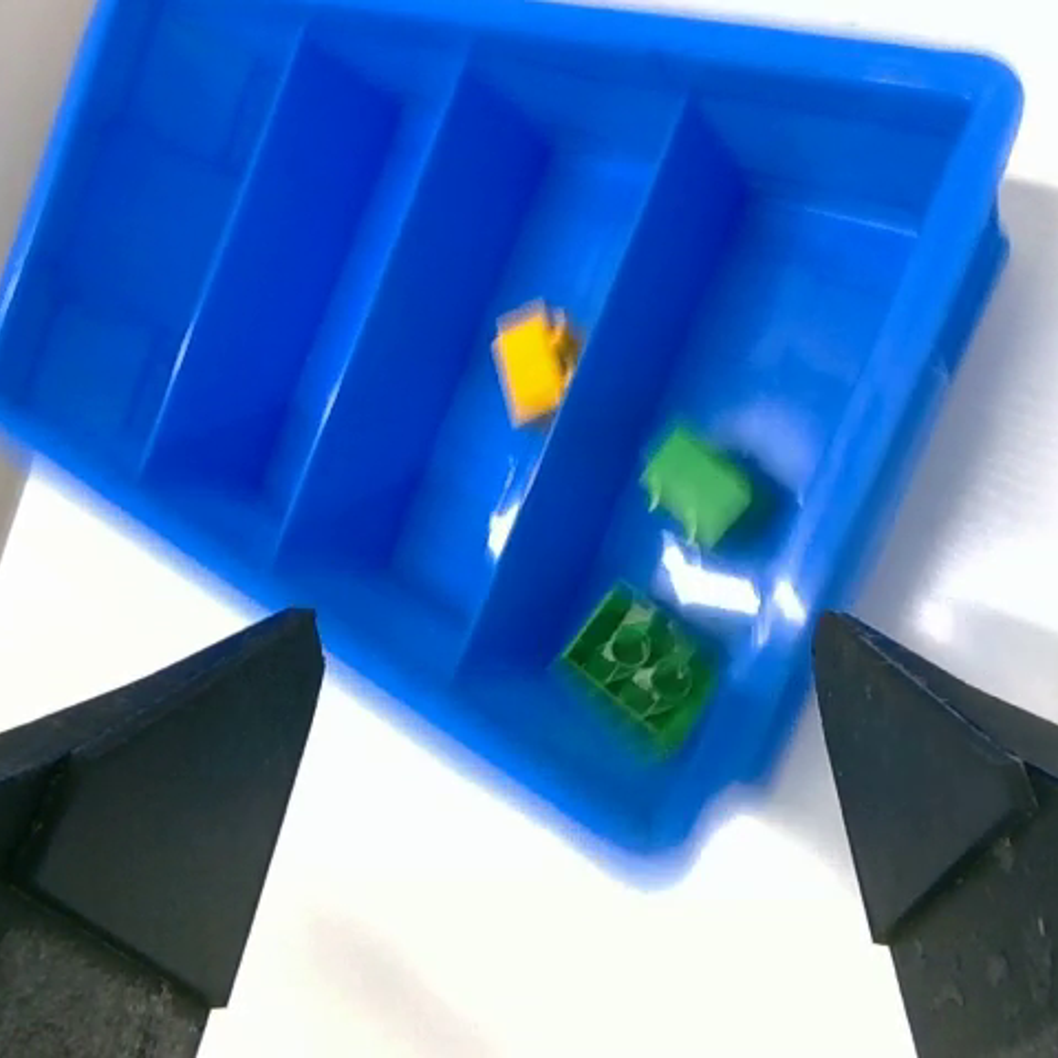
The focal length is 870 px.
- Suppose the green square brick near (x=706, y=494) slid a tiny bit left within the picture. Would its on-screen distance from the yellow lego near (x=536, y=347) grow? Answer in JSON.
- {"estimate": "no"}
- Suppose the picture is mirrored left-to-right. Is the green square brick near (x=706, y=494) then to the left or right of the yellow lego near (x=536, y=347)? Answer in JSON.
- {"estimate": "left"}
